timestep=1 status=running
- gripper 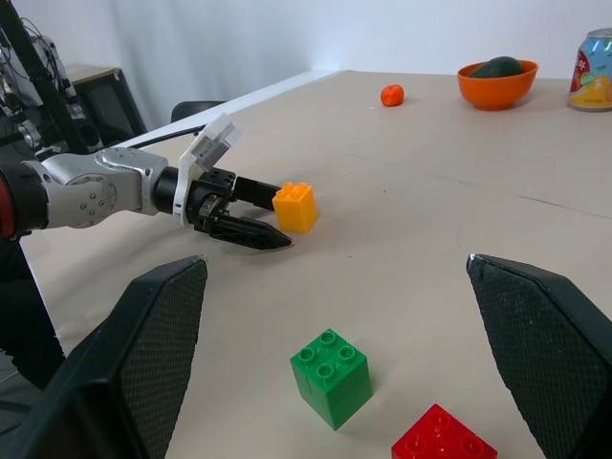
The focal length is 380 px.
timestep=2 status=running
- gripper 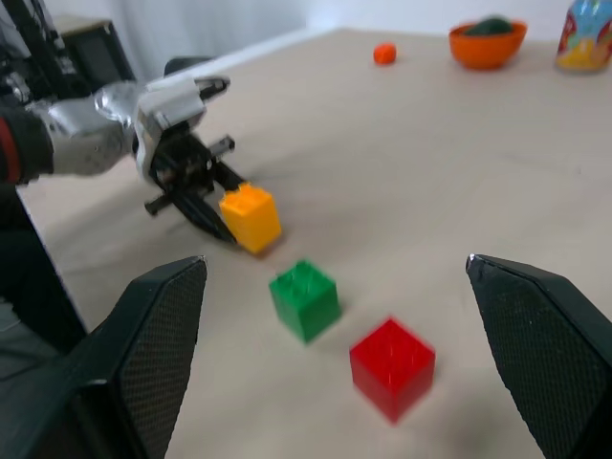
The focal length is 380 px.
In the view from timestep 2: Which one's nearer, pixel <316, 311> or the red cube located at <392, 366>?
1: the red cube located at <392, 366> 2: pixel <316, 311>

1

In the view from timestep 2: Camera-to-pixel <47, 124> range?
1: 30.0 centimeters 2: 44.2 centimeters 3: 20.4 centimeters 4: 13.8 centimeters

1

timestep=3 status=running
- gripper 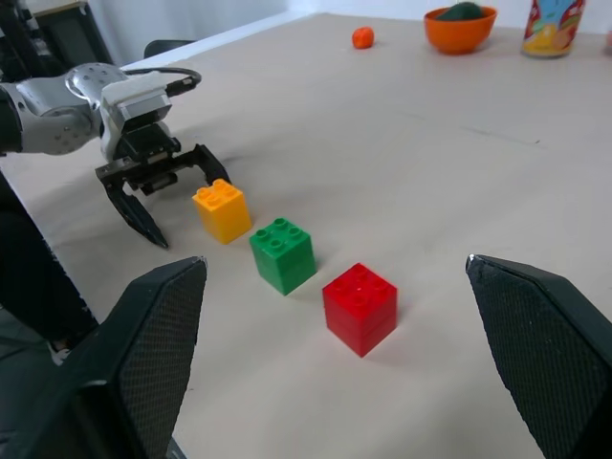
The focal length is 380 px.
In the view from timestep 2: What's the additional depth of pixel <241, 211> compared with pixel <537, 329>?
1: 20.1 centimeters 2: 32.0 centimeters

1

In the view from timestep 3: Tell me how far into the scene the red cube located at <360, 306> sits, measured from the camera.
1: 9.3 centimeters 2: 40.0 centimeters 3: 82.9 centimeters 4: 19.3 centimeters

4

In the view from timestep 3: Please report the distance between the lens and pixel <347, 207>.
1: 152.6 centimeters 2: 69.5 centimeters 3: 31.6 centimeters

3

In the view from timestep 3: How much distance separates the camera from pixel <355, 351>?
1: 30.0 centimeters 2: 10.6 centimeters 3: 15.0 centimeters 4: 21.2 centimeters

4

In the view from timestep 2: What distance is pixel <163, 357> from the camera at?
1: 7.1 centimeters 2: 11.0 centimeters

1

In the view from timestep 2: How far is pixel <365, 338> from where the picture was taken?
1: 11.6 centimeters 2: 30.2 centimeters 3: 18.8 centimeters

3

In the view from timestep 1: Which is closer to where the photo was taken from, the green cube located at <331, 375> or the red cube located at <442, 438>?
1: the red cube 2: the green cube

1

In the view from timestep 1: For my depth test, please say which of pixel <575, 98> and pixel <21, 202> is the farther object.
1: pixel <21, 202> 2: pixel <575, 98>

2

